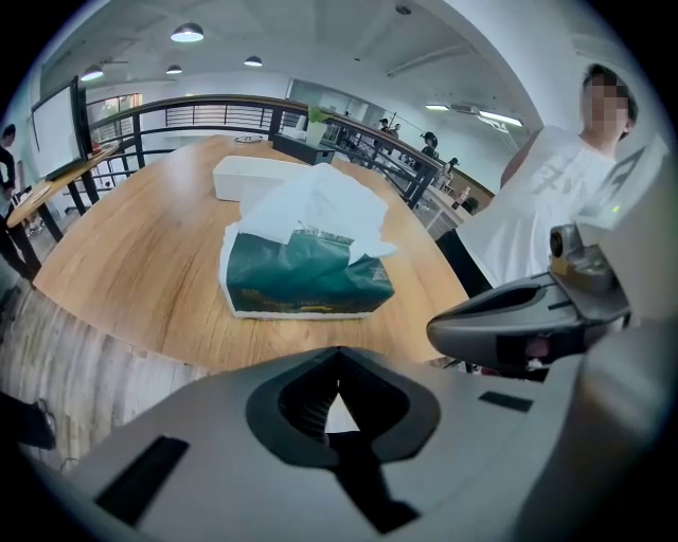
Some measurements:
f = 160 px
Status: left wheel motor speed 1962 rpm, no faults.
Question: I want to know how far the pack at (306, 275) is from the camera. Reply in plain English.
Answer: Roughly 12.6 cm.

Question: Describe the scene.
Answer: A wrist or gripper camera looks over a wooden table in a bright indoor space, with a tissue pack and a white box on the table. A person in a white T-shirt stands on the right near another gripper. Railings, a screen and more people are visible in the background.

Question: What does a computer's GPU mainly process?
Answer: Graphics and images.

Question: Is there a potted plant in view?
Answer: Yes, a small green one.

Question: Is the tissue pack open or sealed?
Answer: Open, with tissue sticking out.

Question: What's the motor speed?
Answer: 1962 rpm

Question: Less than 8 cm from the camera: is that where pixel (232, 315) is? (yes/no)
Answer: no

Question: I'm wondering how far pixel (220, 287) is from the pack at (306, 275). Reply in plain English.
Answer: Looks like 13.1 cm.

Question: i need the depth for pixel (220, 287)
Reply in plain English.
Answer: It's about 17.3 cm away.

